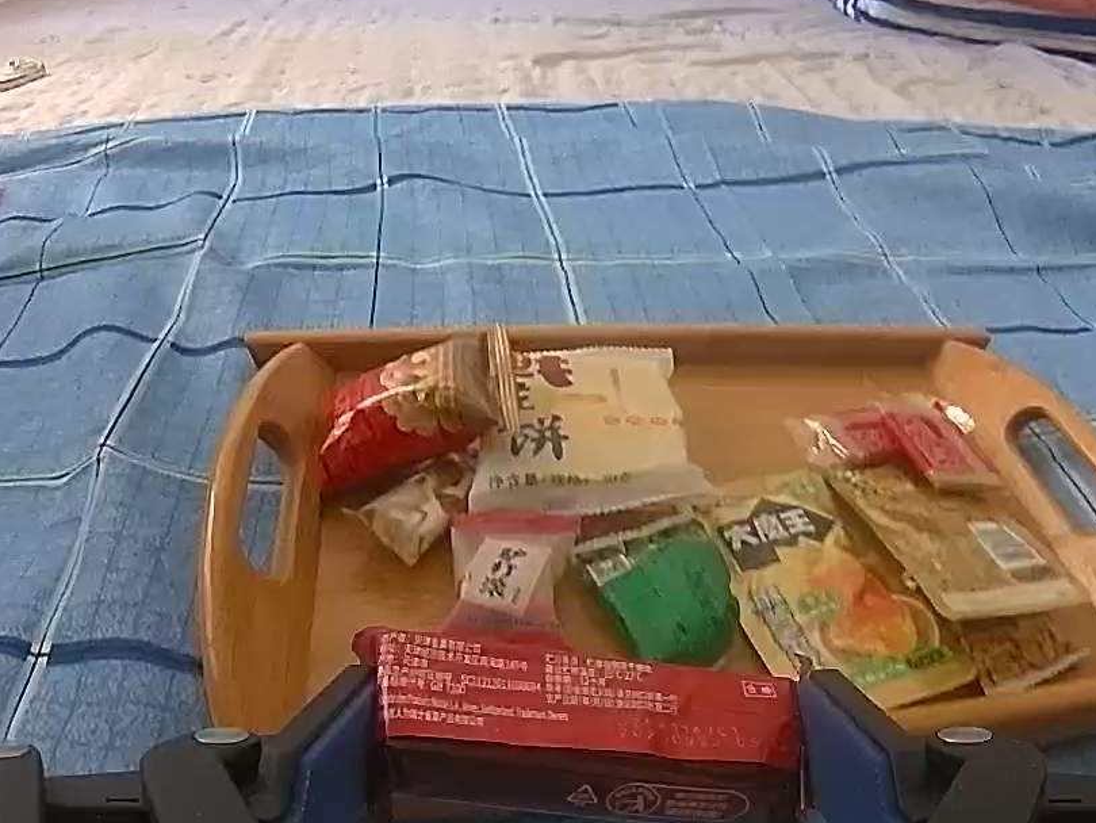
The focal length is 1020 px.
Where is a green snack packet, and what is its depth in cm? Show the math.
Pixel: (660, 575)
Edges: (613, 620), (724, 564)
Apparent size = sqrt((724 - 613)**2 + (620 - 564)**2) = 124 px
Real size ~ 4.1 cm
Depth = focal length * real size / apparent size = 1020 * 4.1 / 124 = 33.7 cm
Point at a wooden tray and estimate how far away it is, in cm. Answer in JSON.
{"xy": [278, 631], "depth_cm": 31.1}
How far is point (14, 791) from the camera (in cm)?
8.1
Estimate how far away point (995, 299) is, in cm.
59.0
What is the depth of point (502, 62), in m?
0.979
